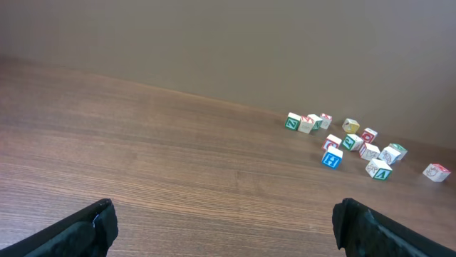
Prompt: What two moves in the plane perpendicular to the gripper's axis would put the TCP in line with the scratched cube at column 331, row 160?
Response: Move 8 inches right and 7 inches down.

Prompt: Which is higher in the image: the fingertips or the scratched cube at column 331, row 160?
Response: In the image, the scratched cube at column 331, row 160 appears higher than the fingertips.

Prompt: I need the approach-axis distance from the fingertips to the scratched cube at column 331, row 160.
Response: Looks like 12 inches.

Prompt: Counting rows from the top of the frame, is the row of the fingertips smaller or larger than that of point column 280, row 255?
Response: The row number is smaller for the fingertips.

